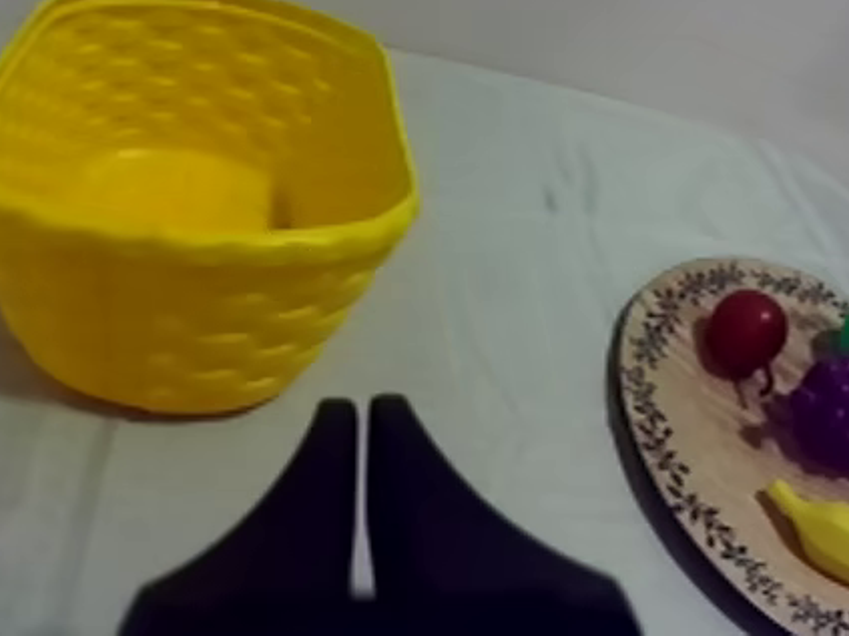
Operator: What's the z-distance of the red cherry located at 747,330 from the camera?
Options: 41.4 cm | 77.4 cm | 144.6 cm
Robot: 41.4 cm
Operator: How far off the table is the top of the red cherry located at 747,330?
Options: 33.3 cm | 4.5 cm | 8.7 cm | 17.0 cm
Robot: 4.5 cm
